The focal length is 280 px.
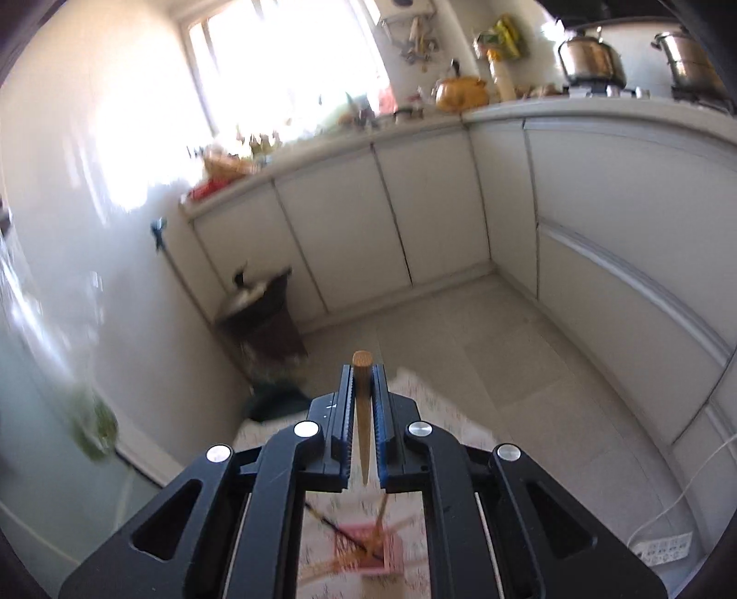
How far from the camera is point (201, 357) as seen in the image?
86.6 centimetres

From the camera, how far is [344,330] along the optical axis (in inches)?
52.44

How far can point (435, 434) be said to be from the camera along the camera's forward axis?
2.83 inches

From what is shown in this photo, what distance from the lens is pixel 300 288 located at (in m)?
1.233

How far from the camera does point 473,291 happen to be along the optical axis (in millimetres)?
1259

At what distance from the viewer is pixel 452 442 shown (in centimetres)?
6.8

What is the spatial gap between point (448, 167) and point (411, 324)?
68.5cm

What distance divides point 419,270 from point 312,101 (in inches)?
38.95

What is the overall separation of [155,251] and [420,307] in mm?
1120

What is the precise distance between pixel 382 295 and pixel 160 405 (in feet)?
3.303

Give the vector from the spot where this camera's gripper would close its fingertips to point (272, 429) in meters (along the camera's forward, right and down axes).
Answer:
(0.468, -0.214, 0.256)

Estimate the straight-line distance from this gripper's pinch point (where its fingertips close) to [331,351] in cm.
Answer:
111.1

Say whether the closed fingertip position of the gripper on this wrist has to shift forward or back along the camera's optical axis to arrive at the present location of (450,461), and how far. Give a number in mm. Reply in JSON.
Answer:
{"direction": "back", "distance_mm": 68}

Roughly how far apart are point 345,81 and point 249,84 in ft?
1.901

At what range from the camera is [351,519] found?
37.9 cm

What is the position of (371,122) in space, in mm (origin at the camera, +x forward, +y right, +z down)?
(1196, 39, -902)

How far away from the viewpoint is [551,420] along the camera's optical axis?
24.82 inches

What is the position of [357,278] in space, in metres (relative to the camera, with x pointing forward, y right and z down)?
(1.244, -0.026, -0.116)

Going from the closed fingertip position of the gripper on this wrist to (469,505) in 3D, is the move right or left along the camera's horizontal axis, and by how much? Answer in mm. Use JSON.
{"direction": "right", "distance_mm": 21}

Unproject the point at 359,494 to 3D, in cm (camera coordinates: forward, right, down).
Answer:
(41.5, -0.8, 33.0)

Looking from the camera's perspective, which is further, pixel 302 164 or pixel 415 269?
pixel 415 269

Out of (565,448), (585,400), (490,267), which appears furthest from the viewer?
(490,267)

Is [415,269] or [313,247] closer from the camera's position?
[313,247]

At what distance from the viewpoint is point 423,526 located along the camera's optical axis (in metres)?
0.337

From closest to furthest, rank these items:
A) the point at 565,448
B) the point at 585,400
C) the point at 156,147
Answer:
1. the point at 565,448
2. the point at 585,400
3. the point at 156,147

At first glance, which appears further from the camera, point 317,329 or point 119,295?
point 317,329

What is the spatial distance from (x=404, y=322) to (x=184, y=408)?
3.062 feet
